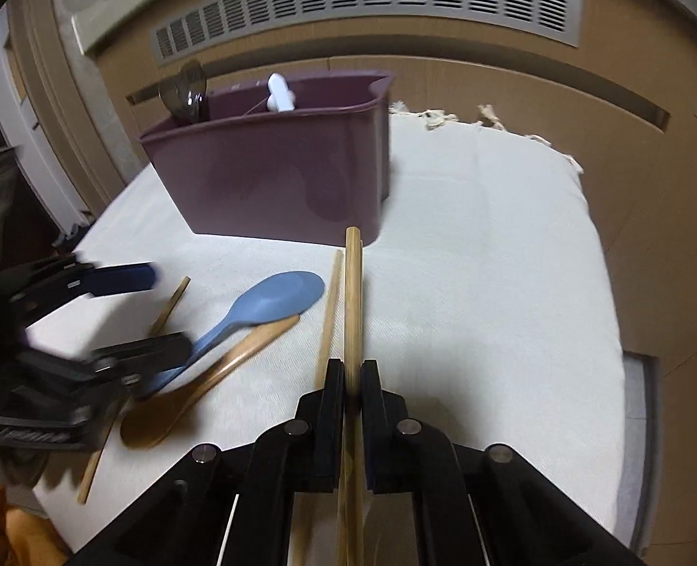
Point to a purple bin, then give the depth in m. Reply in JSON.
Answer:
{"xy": [276, 173], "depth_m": 0.177}

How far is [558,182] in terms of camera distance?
0.795 ft

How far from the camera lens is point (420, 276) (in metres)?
0.19

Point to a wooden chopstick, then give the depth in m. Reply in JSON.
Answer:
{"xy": [353, 300], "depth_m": 0.144}

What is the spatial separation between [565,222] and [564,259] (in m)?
0.05

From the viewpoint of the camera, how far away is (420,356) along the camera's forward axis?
15.9 cm

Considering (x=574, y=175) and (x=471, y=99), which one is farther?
(x=471, y=99)

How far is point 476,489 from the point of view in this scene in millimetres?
59

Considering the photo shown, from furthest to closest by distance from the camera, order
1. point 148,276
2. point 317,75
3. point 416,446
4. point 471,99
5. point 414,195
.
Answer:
point 471,99
point 414,195
point 317,75
point 148,276
point 416,446

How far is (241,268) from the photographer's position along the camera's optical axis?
8.45 inches

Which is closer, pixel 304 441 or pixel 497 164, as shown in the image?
pixel 304 441

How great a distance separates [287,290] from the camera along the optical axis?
0.18m

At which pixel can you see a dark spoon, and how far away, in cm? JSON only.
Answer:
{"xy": [186, 90], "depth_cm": 19.2}

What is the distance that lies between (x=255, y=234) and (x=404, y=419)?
194mm

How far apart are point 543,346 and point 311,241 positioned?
0.17 m

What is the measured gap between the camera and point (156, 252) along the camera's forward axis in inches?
9.51

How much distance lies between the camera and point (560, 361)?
0.469ft

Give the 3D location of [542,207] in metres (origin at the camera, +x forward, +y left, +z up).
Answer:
(0.223, -0.172, 0.068)

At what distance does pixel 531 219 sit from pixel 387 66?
0.24 metres

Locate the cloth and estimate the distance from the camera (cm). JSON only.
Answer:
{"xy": [491, 290], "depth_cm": 17.9}

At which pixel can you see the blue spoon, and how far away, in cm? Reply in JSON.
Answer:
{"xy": [261, 307], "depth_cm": 17.4}

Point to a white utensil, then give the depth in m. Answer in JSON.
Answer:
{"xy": [279, 92], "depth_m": 0.183}

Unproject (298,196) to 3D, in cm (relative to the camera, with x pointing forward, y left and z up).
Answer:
(19.0, 3.2, 5.6)
